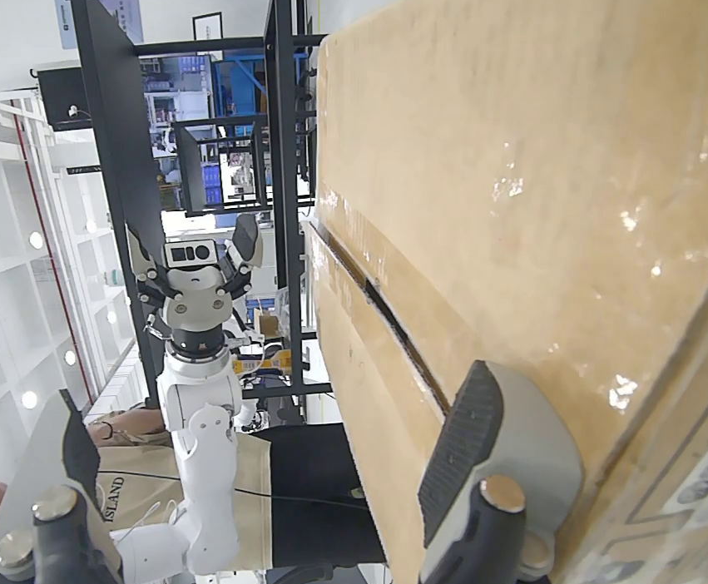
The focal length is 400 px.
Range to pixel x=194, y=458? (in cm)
45.4

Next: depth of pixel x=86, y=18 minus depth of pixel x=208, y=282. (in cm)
26.3

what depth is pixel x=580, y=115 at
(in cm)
9.0

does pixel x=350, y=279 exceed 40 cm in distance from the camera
Nope.

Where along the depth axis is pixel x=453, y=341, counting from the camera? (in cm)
12.5

